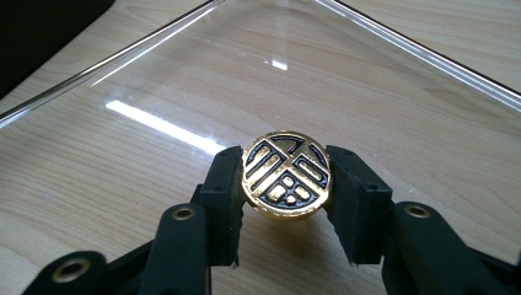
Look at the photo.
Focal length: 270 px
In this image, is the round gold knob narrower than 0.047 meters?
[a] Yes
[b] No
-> a
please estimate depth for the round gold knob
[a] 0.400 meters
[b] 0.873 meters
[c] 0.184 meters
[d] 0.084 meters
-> d
